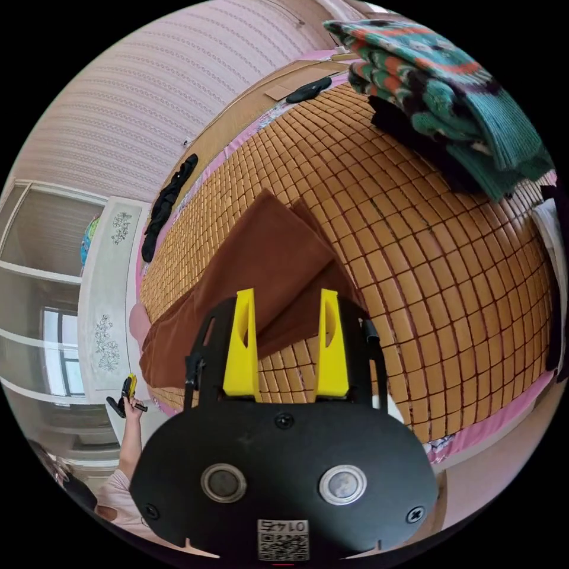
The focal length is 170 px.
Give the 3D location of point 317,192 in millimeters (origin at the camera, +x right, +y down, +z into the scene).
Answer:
(51, -159, 240)

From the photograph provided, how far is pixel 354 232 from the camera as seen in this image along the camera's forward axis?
0.665 ft

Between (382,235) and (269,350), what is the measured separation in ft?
0.747

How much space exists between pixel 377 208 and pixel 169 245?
782mm

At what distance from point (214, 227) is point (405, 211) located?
417 millimetres

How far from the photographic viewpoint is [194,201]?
1.735 ft

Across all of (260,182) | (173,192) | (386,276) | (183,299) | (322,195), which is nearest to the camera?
(386,276)

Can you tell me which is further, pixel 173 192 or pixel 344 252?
pixel 173 192

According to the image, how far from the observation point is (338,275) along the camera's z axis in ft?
0.664

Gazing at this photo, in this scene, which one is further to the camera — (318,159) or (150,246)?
(150,246)

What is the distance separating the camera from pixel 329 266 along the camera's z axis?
21.0cm

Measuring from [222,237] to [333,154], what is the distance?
0.986 feet

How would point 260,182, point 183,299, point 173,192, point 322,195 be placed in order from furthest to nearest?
point 173,192
point 183,299
point 260,182
point 322,195

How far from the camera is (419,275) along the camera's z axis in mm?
152

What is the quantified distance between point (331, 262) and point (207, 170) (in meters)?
0.658

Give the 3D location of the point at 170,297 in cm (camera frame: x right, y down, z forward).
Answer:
(-42.8, 2.6, 52.8)

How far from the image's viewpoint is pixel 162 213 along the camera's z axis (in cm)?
71.2

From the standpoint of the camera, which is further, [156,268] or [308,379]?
[156,268]

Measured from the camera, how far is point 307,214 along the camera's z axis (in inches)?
9.43

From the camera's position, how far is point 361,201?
0.655ft

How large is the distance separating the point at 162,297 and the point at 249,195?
56.2 cm

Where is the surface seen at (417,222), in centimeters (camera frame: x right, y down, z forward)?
(16.1, -8.3, 15.5)

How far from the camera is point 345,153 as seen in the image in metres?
0.216
